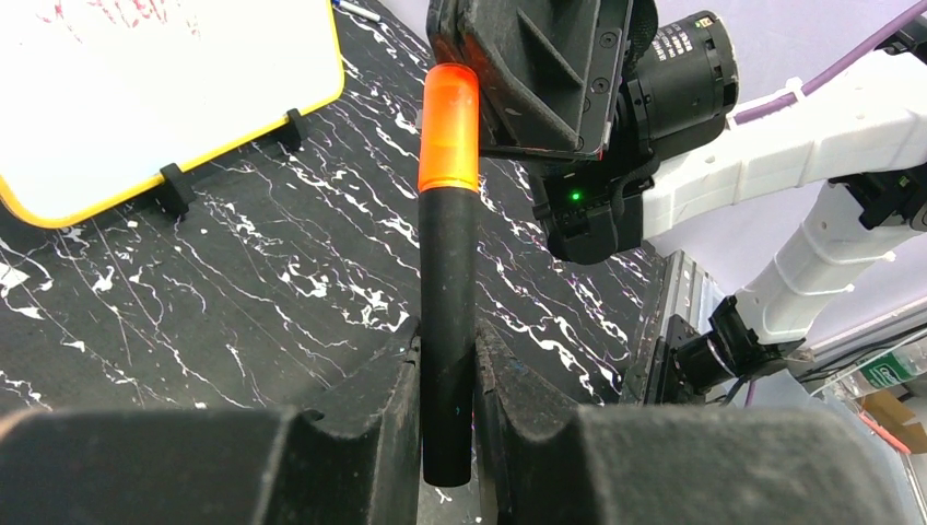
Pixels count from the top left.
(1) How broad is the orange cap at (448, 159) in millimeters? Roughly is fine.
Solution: 15
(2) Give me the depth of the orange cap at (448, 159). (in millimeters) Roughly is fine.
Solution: 120
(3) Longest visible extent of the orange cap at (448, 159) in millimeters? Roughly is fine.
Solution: 33
